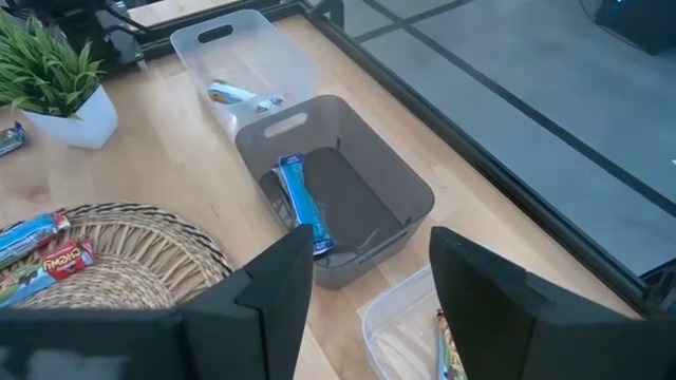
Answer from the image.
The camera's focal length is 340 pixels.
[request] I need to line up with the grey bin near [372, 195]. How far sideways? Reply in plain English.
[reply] Best guess: 3.3 centimetres to the right.
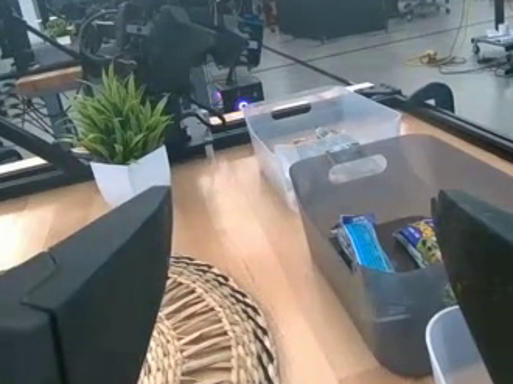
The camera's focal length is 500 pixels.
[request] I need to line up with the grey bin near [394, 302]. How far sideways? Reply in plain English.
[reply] Best guess: 6.5 centimetres to the right.
